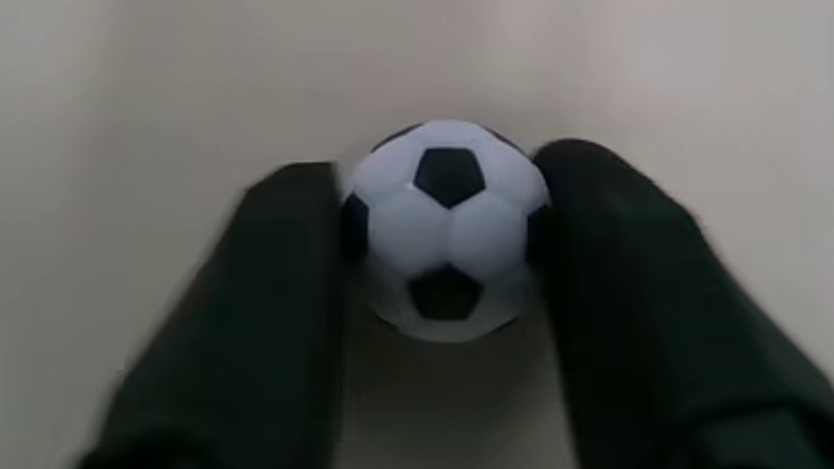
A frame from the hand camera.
To grasp the white ball seen at (449,235), what opening width is needed? -> approx. 1.6 cm
